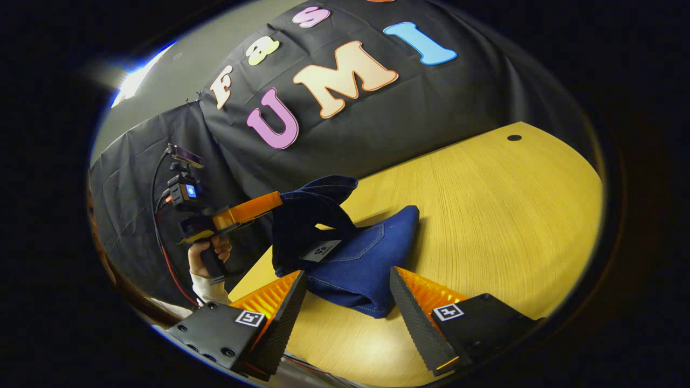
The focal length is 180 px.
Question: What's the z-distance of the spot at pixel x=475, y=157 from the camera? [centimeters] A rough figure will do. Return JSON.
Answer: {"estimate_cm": 40}

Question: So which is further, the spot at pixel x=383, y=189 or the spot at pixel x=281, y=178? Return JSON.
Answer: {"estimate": "spot at pixel x=281, y=178"}

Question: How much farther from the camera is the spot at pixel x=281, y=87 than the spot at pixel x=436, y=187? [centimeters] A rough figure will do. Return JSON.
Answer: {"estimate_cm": 24}

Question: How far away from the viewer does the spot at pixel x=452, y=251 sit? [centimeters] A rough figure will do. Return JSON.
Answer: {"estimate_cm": 24}

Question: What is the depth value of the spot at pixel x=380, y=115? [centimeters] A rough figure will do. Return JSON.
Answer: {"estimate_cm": 60}

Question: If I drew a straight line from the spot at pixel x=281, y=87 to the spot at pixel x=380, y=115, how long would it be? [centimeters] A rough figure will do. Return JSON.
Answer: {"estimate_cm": 53}

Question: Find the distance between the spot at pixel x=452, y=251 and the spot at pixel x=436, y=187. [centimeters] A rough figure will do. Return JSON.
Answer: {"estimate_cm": 24}

